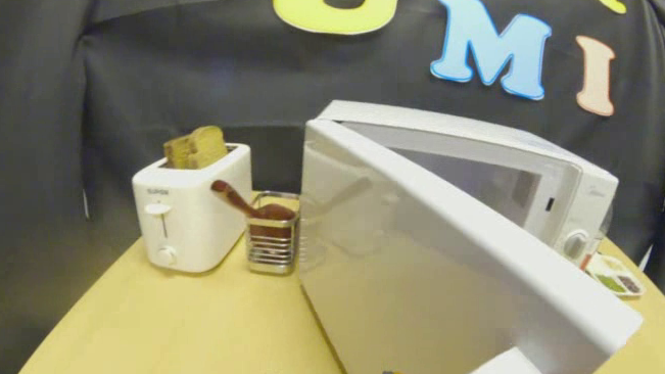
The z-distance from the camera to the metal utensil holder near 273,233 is 0.470 m.
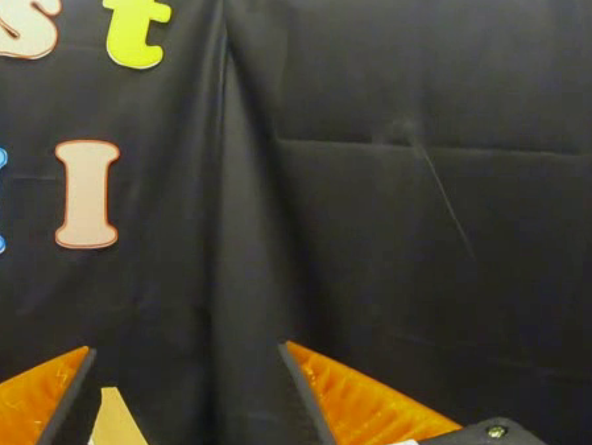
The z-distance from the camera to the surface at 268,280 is 0.911 m.
